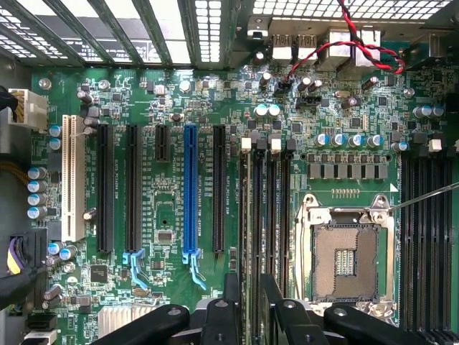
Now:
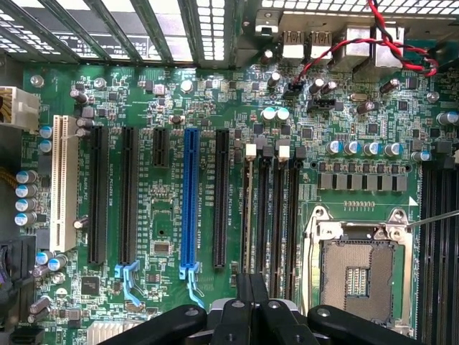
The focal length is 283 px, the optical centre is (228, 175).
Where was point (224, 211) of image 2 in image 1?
[222, 201]
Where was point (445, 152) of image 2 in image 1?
[421, 143]
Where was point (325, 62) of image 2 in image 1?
[311, 62]
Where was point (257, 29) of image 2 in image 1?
[249, 34]
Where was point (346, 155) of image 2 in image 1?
[333, 147]
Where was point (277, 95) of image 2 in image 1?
[268, 93]
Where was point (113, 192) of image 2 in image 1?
[119, 185]
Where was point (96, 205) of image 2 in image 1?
[103, 197]
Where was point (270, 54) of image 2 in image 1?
[261, 56]
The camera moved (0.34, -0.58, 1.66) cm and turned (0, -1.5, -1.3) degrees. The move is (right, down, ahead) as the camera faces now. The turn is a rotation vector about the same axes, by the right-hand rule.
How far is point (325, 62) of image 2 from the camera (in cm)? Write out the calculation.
In image 1: (311, 62)
Lens distortion: small
Corrected for the turn = (311, 62) rotated by (0, 1.5, 1.3) degrees = (322, 63)
Disparity in x = 322 - 325 = -3 px, too small to triangulate
Depth ≈ 18.6 cm
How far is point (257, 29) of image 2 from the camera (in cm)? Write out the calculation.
In image 1: (249, 34)
Lens distortion: small
Corrected for the turn = (249, 34) rotated by (0, 1.5, 1.3) degrees = (260, 34)
Disparity in y = 34 - 29 = 5 px, too small to triangulate
Depth ≈ 16.8 cm
